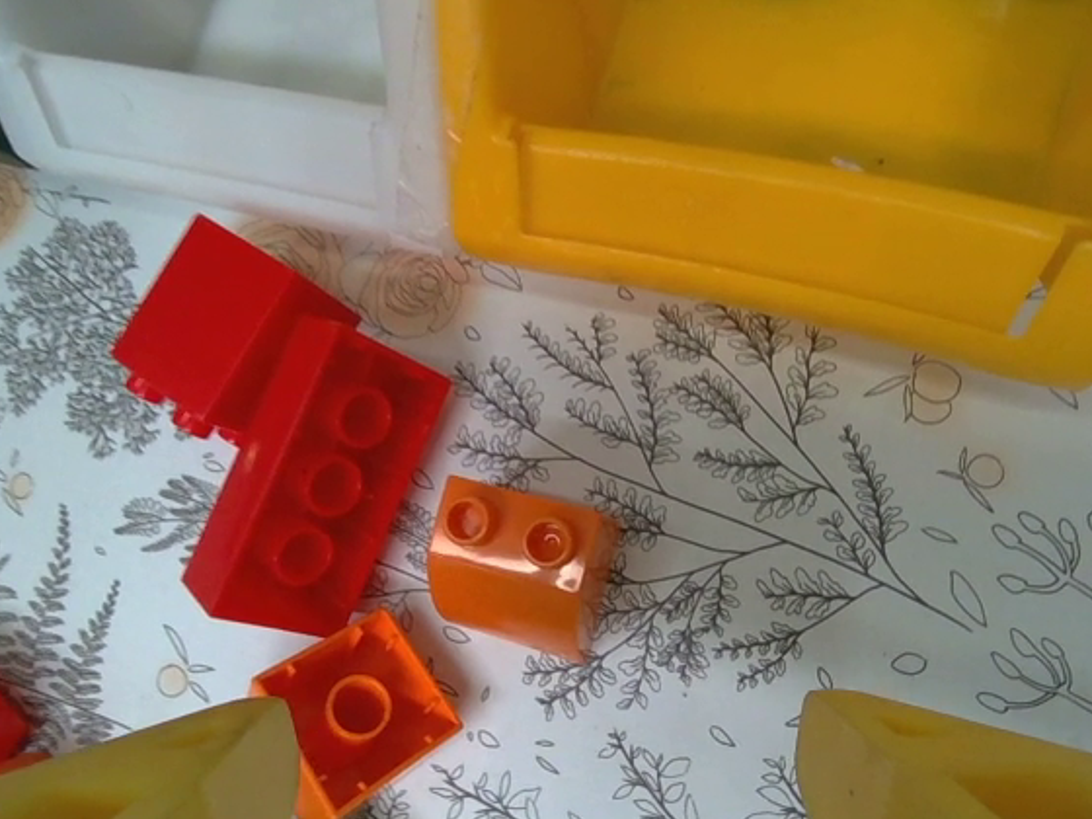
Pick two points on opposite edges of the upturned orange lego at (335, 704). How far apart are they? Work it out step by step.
Physical size ≈ 3.1 cm
Opposite edges: (301, 653), (388, 780)
Size in pixels = √((388 - 301)² + (780 - 653)²) = 154 px
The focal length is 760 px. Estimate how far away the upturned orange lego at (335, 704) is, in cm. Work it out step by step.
Distance = focal length · physical size / size in pixels = 760 · 3.1 / 154 = 15.3 cm
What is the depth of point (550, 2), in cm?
14.3
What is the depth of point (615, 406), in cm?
17.3
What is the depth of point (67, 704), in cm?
19.5
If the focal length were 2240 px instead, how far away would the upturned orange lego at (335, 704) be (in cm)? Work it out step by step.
Distance = focal length · physical size / size in pixels = 2240 · 3.1 / 154 = 45.1 cm
